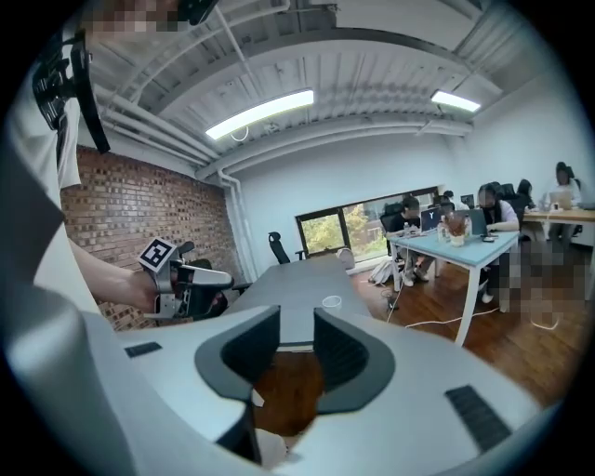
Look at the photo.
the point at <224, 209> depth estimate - 2764 mm
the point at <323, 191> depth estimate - 2649 mm
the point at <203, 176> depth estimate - 2033 mm
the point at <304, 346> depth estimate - 449 mm
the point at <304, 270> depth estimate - 1298 mm
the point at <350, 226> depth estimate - 2821 mm
